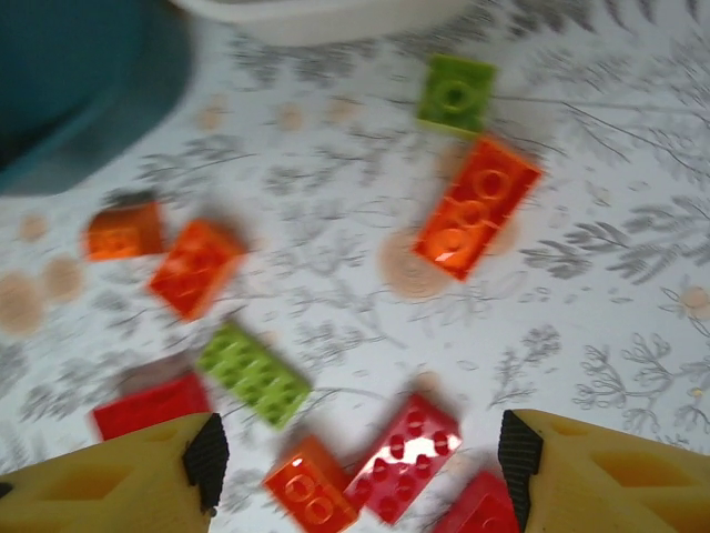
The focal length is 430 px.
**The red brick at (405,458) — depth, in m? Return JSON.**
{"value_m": 0.224}

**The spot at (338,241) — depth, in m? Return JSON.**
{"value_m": 0.238}

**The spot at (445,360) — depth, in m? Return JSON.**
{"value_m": 0.234}

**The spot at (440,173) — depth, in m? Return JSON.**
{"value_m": 0.225}

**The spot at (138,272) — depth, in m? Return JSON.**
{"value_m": 0.261}

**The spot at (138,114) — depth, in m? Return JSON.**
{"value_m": 0.212}

